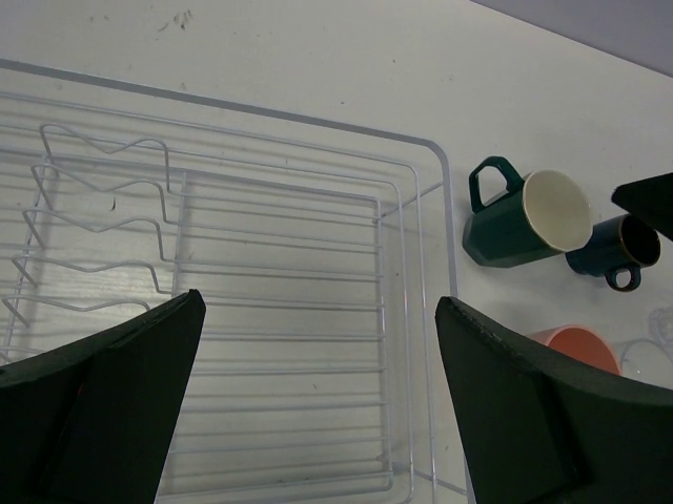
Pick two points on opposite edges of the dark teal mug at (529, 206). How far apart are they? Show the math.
True size ≈ 8.9 cm
Opposite edges: (524, 262), (533, 172)
Size in the image = √((533 - 524)² + (262 - 172)²) = 90 px
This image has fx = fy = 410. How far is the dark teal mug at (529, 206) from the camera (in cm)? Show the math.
Distance = focal length · true size / size in the image = 410 · 8.9 / 90 = 40.5 cm
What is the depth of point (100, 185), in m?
0.360
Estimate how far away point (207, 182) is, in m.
0.393
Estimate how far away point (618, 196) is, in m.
0.287
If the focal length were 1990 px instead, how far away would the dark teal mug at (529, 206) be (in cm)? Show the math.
Distance = focal length · true size / size in the image = 1990 · 8.9 / 90 = 196.8 cm
